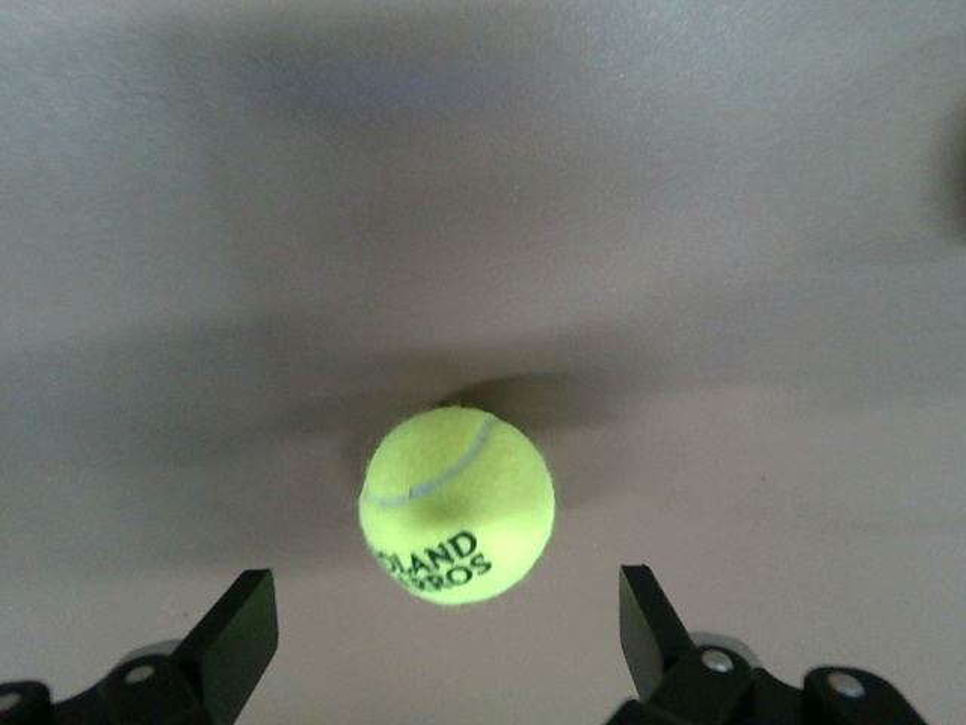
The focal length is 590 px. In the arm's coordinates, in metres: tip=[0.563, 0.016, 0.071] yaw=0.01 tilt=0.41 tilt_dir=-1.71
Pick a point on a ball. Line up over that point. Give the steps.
Ball: at (458, 509)
Spot straight below the gripper: (454, 531)
Offset right in the picture ≈ 0.001 m
Offset up in the picture ≈ 0.005 m
Picture right, in the arm's axes = (cos(yaw), sin(yaw)) = (cos(0.01), sin(0.01)) = (1.000, 0.010)
Picture up, in the arm's axes = (-sin(yaw), cos(yaw)) = (-0.010, 1.000)
Move = offset right * picture right + offset up * picture up = 0.001 * (1.000, 0.010) + 0.005 * (-0.010, 1.000) = (0.001, 0.005) m
Target = tip + move = (0.563, 0.016) + (0.001, 0.005) = (0.564, 0.021) m
Length of the move = sqrt(0.001^2 + 0.005^2) = 0.005 m
Lined up before moving (within 0.02 m)? 0.005 < 0.02, so yes
